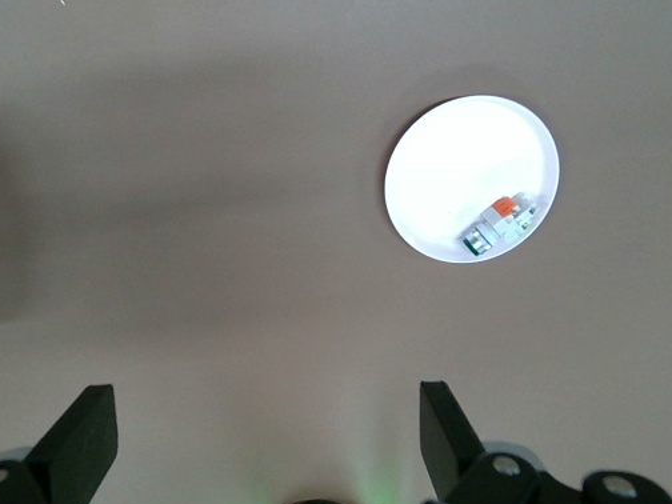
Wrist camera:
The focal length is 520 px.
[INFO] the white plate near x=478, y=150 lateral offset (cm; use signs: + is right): 20.2
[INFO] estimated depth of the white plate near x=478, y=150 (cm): 54.7
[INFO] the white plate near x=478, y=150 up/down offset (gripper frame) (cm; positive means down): -7.3
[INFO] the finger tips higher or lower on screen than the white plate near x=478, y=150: lower
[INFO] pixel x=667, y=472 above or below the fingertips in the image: below
